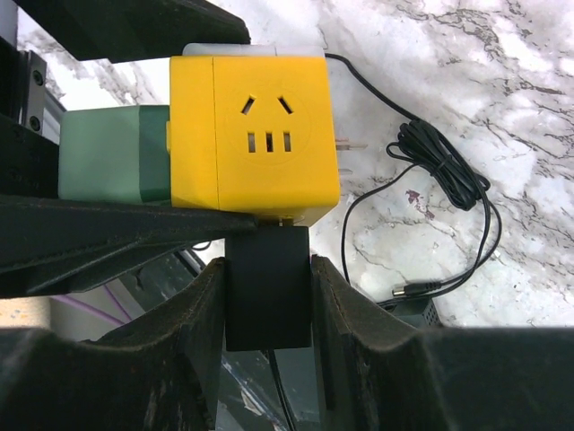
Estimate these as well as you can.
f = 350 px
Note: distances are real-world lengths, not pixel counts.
distance from the spot at pixel 347,306 to the spot at pixel 371,339? Answer in a sentence.
The spot at pixel 347,306 and the spot at pixel 371,339 sit about 25 millimetres from each other.
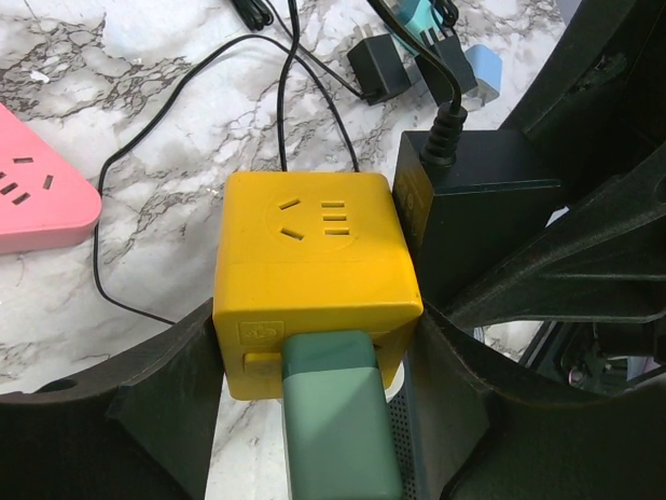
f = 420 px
distance from the spot at pixel 111,218 to the spot at pixel 77,487? Answer in a sentence.
The spot at pixel 111,218 and the spot at pixel 77,487 sit about 210 millimetres from each other.
